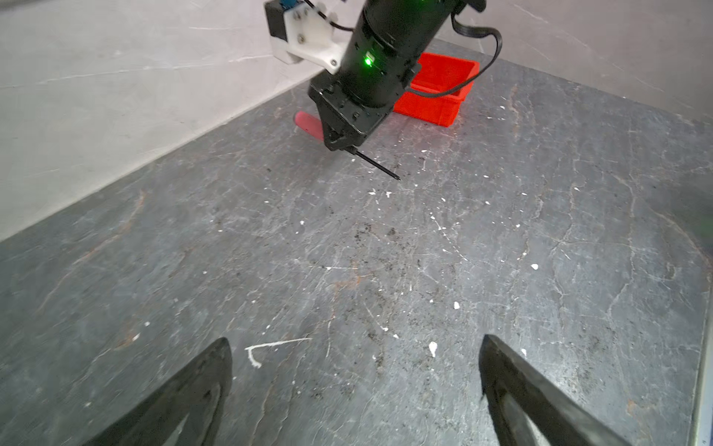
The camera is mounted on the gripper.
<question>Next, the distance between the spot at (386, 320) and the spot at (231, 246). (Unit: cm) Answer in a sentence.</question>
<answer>The Euclidean distance from the spot at (386, 320) to the spot at (231, 246) measures 22.2cm.</answer>
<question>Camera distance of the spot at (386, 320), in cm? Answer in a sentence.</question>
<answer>The estimated depth of the spot at (386, 320) from the camera is 27.5cm.</answer>
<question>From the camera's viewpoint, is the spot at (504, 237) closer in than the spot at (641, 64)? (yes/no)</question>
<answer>yes</answer>
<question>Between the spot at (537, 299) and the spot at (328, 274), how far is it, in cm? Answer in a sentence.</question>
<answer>Between the spot at (328, 274) and the spot at (537, 299), the distance is 24.1cm.</answer>
